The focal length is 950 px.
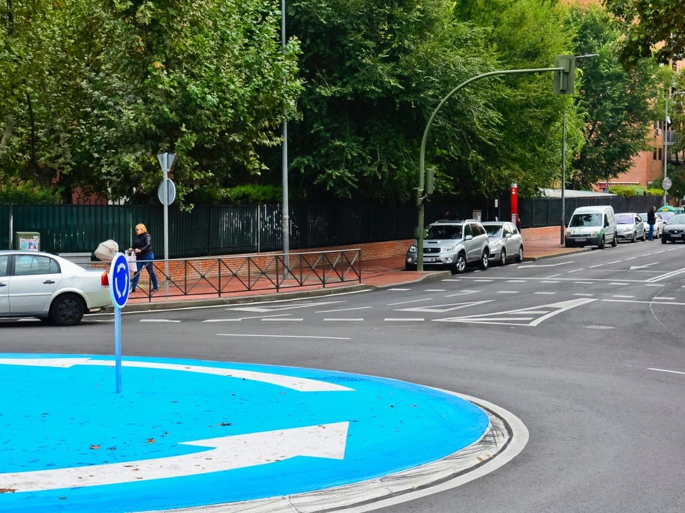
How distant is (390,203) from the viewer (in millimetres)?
39475

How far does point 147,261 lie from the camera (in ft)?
74.6

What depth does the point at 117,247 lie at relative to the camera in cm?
2516

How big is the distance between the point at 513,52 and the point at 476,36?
6208mm

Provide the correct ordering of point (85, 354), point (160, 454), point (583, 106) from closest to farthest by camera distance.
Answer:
point (160, 454)
point (85, 354)
point (583, 106)

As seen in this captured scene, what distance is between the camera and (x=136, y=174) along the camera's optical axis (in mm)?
26402

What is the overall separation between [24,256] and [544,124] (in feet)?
101

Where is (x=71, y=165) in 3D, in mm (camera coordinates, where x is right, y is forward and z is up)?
(-8546, 30149, 2866)

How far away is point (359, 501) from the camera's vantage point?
6.62m

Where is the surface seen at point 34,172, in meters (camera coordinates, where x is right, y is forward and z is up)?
(-9.90, 30.73, 2.71)

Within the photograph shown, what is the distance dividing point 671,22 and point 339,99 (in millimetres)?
13029

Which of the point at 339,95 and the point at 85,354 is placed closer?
the point at 85,354

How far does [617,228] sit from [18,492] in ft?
164

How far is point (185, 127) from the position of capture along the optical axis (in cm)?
2635

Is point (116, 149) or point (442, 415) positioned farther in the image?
point (116, 149)

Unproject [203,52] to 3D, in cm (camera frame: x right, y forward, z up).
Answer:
(-392, 2681, 575)

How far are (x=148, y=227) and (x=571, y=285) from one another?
490 inches

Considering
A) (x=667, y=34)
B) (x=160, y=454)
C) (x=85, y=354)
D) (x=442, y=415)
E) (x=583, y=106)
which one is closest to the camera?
(x=160, y=454)

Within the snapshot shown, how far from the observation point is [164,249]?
28.8m

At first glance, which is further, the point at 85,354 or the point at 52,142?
the point at 52,142

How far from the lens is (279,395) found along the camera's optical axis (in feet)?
34.8

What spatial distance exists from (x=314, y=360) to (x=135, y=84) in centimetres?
1536

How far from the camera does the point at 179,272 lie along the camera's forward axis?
24.1m
